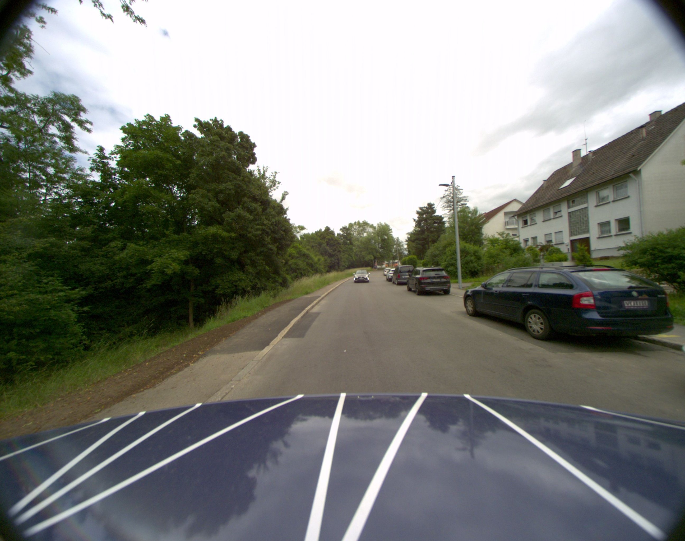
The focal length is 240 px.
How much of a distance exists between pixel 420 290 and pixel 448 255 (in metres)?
15.3

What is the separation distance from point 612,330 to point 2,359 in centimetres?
1466

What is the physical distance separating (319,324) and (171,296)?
535 inches

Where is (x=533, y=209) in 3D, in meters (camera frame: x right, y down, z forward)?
(23.61, -7.91, 29.90)

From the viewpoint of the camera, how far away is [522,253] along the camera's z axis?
93.8ft

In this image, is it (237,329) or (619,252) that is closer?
(237,329)

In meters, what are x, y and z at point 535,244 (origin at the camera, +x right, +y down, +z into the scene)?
(24.93, -3.69, 31.24)

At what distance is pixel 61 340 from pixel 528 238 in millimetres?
40026

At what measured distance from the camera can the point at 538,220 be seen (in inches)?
1110

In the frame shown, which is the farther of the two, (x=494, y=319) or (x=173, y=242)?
(x=173, y=242)

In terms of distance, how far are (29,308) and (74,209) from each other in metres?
8.42

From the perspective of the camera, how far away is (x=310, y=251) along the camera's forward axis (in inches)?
1580

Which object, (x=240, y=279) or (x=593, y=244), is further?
(x=593, y=244)

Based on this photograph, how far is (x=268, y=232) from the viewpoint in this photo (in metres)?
14.2

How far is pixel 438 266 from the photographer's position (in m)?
28.0

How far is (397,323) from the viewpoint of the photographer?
9081mm

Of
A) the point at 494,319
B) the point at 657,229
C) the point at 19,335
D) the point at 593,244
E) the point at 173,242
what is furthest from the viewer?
the point at 593,244

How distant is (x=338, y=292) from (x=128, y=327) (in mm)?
12541

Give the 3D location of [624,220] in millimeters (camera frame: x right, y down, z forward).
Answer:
(22235, -4209, 19092)

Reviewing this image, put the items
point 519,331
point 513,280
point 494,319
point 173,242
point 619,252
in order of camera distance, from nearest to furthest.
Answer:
point 519,331 → point 494,319 → point 173,242 → point 513,280 → point 619,252

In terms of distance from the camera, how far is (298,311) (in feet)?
31.5

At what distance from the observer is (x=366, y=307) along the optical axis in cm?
1332

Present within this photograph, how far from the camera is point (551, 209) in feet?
84.4
